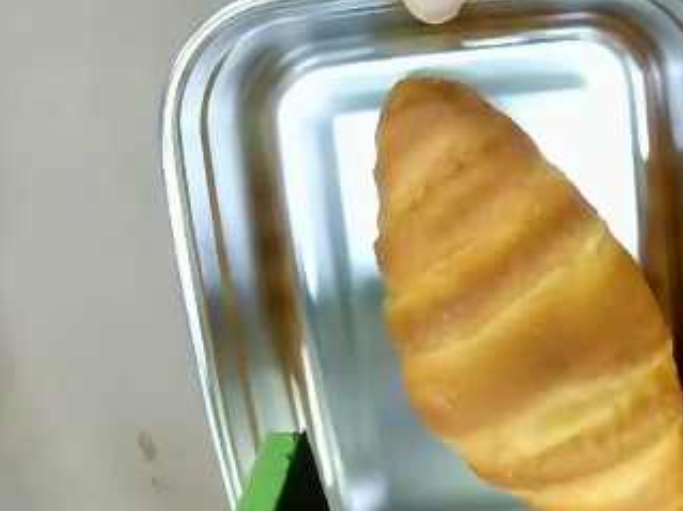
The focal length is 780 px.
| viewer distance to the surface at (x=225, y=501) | 249 mm |
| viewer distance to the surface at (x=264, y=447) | 136 mm |
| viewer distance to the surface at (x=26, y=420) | 257 mm |
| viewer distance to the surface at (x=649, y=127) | 195 mm |
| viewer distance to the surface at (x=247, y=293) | 199 mm |
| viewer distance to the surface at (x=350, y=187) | 217 mm |
